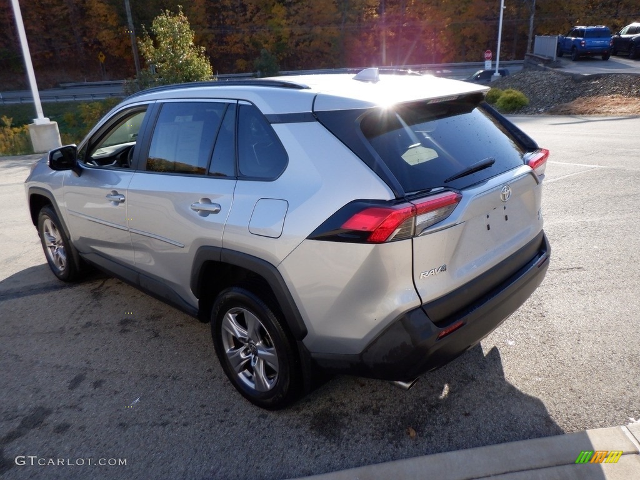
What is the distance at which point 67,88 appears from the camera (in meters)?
55.8

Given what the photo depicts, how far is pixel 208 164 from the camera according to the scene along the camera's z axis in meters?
3.37

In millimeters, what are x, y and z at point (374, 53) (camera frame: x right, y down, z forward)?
(6005, -20723, 60250)

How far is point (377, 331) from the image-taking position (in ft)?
8.51

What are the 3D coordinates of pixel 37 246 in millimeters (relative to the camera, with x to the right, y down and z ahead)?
(-3466, 80, 6648)

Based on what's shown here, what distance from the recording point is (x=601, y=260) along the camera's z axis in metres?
5.04

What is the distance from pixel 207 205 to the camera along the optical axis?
126 inches

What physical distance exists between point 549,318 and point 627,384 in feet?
2.94

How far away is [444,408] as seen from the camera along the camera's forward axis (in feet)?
10.4

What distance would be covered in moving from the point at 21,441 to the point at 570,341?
3.53 m

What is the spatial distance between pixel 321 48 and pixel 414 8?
10.7 meters

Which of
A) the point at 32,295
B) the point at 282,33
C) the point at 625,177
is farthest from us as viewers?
the point at 282,33

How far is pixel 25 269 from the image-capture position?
5855 mm

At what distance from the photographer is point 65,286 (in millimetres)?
5324

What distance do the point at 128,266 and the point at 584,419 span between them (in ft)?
10.7

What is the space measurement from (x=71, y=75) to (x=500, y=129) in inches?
2725

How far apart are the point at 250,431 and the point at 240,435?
0.20ft

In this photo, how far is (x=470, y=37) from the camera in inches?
2170

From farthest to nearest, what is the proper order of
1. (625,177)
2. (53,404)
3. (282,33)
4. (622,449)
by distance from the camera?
(282,33)
(625,177)
(53,404)
(622,449)

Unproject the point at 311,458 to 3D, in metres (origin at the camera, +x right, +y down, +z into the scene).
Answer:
(-0.04, 1.15, 2.85)

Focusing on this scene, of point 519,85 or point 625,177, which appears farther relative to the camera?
point 519,85

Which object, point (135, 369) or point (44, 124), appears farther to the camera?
point (44, 124)

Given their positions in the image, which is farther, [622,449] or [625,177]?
[625,177]
